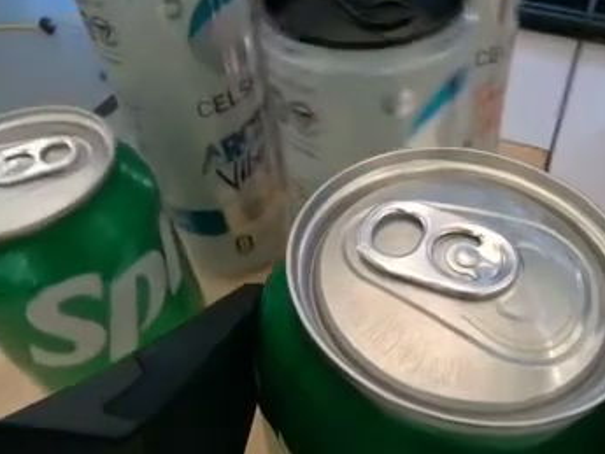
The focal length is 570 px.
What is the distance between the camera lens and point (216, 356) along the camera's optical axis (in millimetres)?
83

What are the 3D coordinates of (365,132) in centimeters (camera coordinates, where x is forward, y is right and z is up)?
(14.1, 1.6, 2.4)

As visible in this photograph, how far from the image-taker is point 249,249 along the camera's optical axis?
0.27 m

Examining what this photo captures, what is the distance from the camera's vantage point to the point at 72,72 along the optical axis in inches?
79.62

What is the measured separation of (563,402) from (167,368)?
51 millimetres

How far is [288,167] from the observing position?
16.8 cm

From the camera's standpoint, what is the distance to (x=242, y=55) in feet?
0.68

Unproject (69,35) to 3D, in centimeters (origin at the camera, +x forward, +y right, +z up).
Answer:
(221.0, -87.0, 72.0)

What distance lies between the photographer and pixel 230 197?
0.25 metres

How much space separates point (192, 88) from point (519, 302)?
155 mm

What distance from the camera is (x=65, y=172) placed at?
0.507 ft

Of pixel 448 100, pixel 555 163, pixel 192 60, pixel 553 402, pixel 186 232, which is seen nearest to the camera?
pixel 553 402

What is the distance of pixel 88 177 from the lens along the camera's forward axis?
15.3cm

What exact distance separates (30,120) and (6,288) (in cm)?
4.9

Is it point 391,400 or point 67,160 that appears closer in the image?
point 391,400

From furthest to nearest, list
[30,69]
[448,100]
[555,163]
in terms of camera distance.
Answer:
[30,69], [555,163], [448,100]

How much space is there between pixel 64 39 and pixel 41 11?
0.942 ft

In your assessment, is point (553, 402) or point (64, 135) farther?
point (64, 135)

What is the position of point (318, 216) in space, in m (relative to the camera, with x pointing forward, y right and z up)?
(0.092, 0.003, 0.002)

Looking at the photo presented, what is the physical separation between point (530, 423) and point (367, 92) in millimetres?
86

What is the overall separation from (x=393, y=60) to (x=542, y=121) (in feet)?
1.07

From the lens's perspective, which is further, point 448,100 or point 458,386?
point 448,100

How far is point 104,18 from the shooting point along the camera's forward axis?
18.8cm
